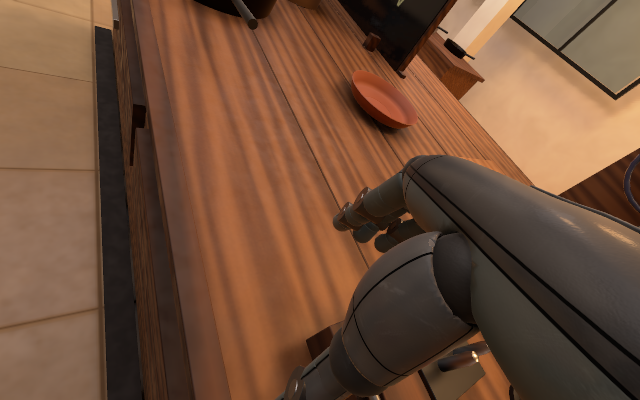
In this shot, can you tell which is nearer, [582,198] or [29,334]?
[29,334]

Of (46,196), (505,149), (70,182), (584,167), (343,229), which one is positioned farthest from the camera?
(505,149)

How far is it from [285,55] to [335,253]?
61.3cm

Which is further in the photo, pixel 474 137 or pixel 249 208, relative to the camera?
pixel 474 137

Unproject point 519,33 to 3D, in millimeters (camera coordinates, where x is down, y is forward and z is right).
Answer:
(-2510, 4319, 3007)

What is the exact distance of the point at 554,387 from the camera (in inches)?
2.03

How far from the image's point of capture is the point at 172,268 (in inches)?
11.98

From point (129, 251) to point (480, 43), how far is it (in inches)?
177.63

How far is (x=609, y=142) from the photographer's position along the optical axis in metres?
3.59

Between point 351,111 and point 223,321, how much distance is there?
2.102 feet

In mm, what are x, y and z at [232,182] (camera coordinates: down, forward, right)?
(-27, 442, -135)

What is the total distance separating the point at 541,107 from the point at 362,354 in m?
5.32

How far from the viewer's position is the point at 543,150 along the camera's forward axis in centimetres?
413.0

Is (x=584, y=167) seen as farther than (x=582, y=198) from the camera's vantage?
Yes

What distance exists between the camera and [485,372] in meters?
0.46

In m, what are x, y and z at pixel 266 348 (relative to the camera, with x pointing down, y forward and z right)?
(0.168, 0.324, -0.061)

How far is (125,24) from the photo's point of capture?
75.2cm

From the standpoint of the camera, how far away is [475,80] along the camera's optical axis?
3175 millimetres

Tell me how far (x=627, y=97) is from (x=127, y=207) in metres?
5.21

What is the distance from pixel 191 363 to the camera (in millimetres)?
258

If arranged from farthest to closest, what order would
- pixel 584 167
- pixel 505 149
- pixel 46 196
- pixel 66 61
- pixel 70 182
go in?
pixel 505 149, pixel 584 167, pixel 66 61, pixel 70 182, pixel 46 196

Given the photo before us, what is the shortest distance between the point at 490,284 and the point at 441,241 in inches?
0.85

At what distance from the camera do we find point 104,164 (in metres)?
1.20
